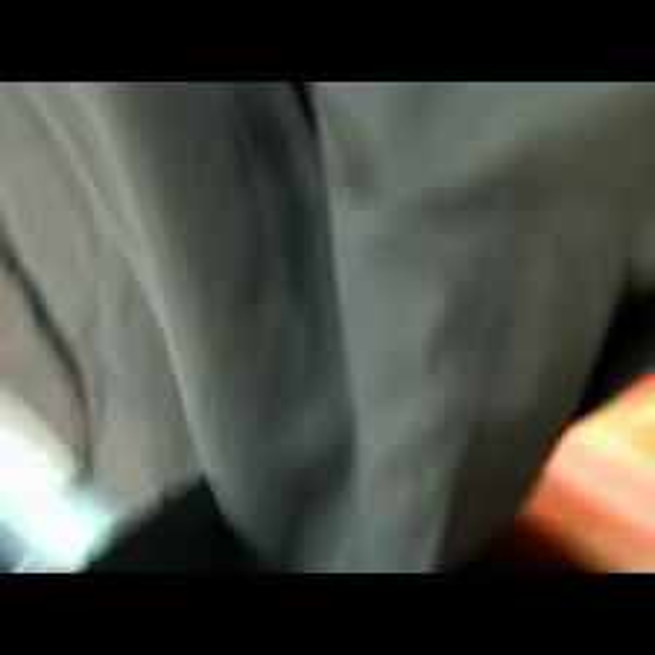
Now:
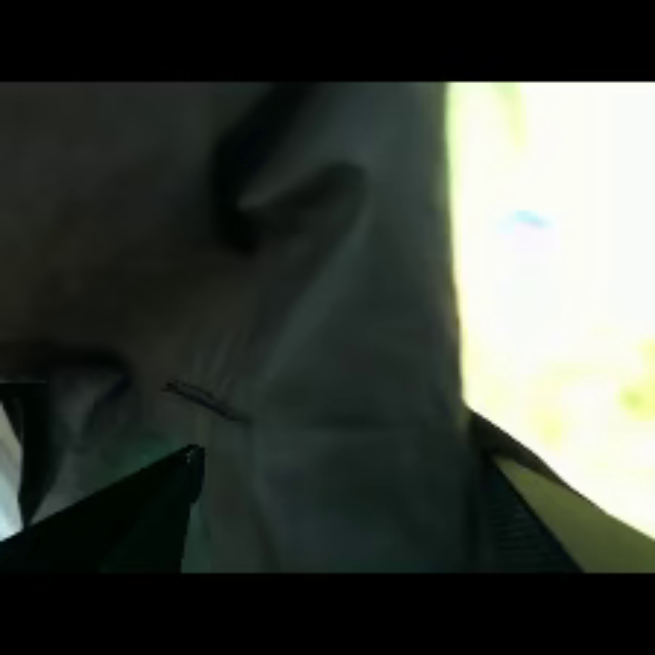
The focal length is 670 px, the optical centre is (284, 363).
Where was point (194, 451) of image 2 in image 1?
on the gripper
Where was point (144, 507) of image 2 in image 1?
on the gripper
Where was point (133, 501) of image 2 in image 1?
on the gripper
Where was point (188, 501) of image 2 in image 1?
on the gripper
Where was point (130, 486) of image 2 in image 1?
on the gripper
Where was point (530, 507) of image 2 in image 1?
on the gripper
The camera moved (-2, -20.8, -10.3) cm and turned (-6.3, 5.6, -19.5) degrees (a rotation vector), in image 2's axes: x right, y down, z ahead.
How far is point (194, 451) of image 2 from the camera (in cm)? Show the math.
In image 1: it moves with the camera, so can't triangulate
Depth by eye ≈ 16.1 cm
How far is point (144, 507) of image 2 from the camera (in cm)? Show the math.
In image 1: it moves with the camera, so can't triangulate
Depth by eye ≈ 13.0 cm
